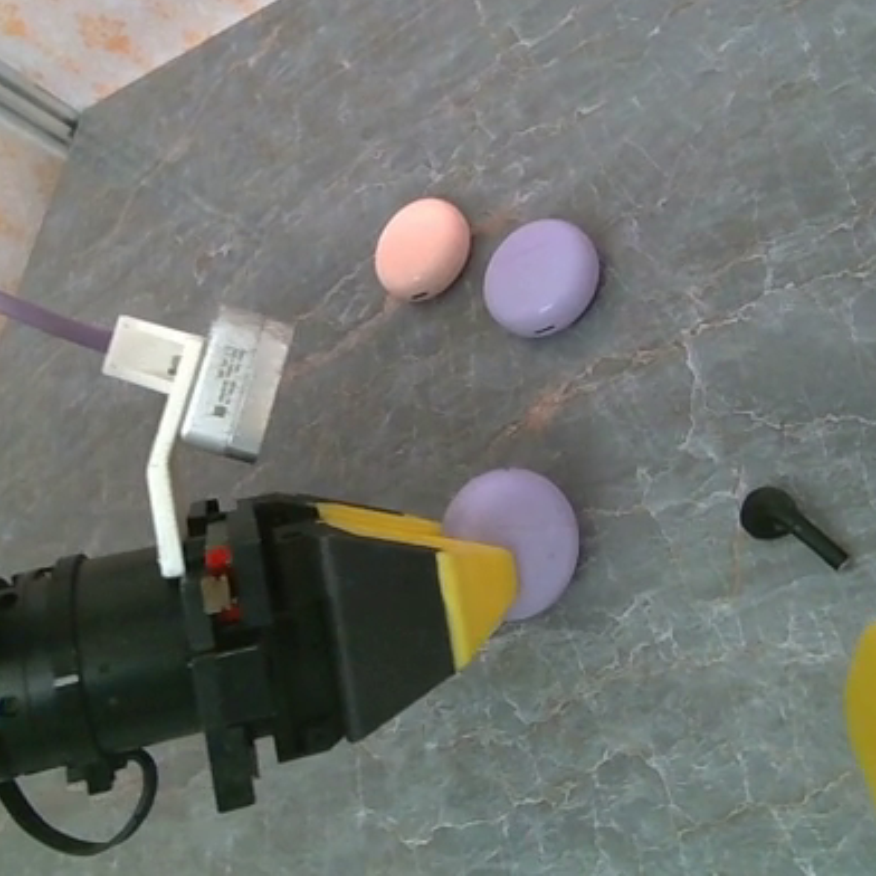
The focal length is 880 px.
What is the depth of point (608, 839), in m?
0.262
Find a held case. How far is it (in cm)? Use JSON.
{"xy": [517, 537], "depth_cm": 28.9}
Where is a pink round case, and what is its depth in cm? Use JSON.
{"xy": [421, 246], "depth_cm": 39.8}
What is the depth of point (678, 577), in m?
0.280
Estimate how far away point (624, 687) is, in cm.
27.7
